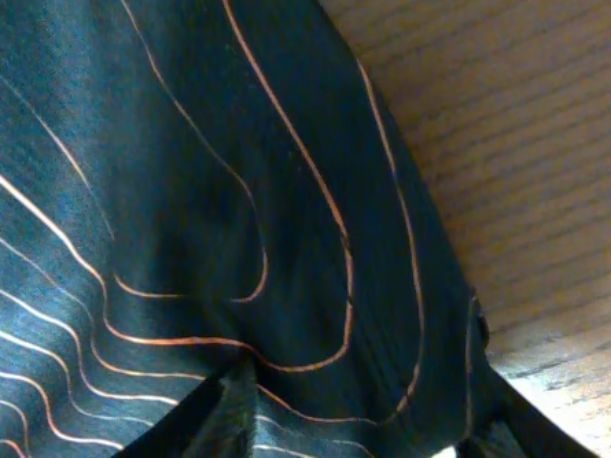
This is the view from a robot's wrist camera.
### How much is the distance from the surface at <562, 174> to the patterned cloth at <188, 184>, in centimetres? Answer in a sentence.
The direct distance between the surface at <562, 174> and the patterned cloth at <188, 184> works out to 7 centimetres.

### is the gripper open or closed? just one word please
open

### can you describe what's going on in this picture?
a dark blue cloth with thin light and orange-looking stripes fills most of the view, bunched into soft folds. it's lying on a brown wood-grain surface that shows at the right. dark, blurry gripper fingers poke in along the bottom edge.

### Say which is more distant from the camera: the surface at <24, 417> or the patterned cloth at <188, 184>. Answer in a sentence.
Of the two, the surface at <24, 417> and the patterned cloth at <188, 184>, the farther is the surface at <24, 417>.

### From where this photo was taken, how far away is the surface at <33, 383>, in centimetres? Answer in a sentence.
From where the picture was taken, the surface at <33, 383> is about 12 centimetres away.

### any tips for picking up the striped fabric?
pinch a raised fold and lift gently

